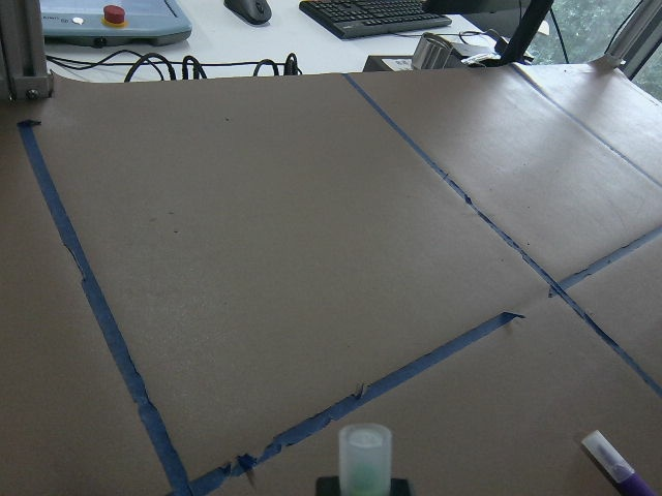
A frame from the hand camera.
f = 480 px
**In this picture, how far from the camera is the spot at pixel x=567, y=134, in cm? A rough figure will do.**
77 centimetres

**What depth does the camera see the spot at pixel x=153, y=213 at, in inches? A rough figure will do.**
16 inches

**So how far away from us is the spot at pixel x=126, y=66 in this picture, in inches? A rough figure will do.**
28 inches

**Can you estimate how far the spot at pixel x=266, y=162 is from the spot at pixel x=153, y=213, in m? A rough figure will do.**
0.13 metres

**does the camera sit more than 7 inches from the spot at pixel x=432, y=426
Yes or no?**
Yes

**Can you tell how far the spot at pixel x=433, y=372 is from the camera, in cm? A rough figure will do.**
37 centimetres

